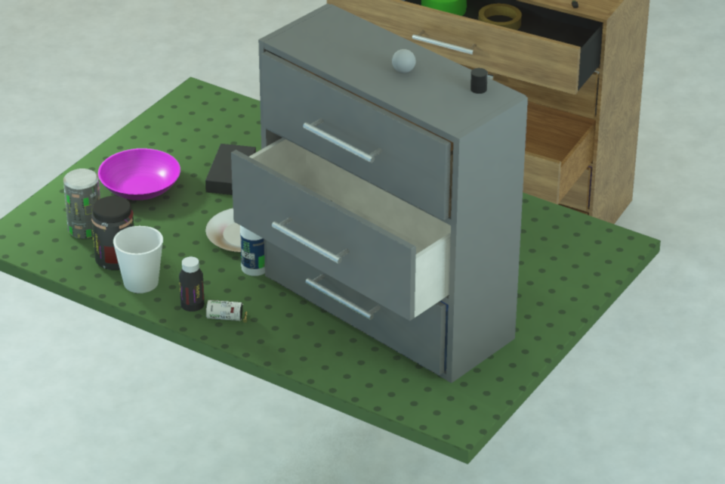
Input: distance from camera to the can near (x=81, y=201)? I need it in meters. Number only.
Output: 4.21
Input: The can near (x=81, y=201) from the point at (x=704, y=67), distance? I need it in meters. Number only.
Output: 2.41
Input: Checking: how far is the cup near (x=139, y=257) from my camera right now? I need it in meters. Number only.
Output: 4.07
Input: Of the battery near (x=224, y=310) and the point at (x=11, y=454), is the latter farther from the camera? (Y/N)
Output: Y
Input: Are the camera and the cylinder near (x=479, y=80) separated by more than 5 m? (Y/N)
Output: N
Input: How far does the camera sit from the point at (x=374, y=314)? I need it in meters. Number only.
Output: 3.97
Input: Checking: how far is the cylinder near (x=479, y=80) from the cup near (x=139, y=257)? I need it in meters. Number only.
Output: 0.75
Input: Guess how far the point at (x=429, y=95) is from the lens. I need it in meters. Number only.
Output: 3.73
